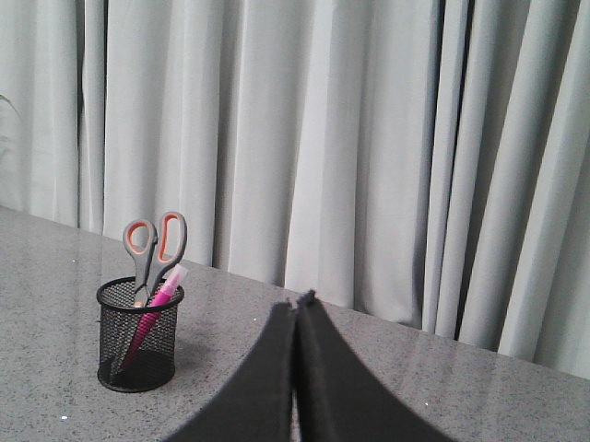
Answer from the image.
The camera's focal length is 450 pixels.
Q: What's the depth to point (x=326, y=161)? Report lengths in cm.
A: Somewhere near 73.3 cm.
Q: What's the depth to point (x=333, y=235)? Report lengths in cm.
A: Somewhere near 74.8 cm.
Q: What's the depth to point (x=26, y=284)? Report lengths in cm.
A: Somewhere near 69.5 cm.
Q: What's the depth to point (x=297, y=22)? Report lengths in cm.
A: Somewhere near 75.8 cm.
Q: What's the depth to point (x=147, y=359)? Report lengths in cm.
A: Somewhere near 48.9 cm.
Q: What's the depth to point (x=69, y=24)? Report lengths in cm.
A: Somewhere near 91.5 cm.
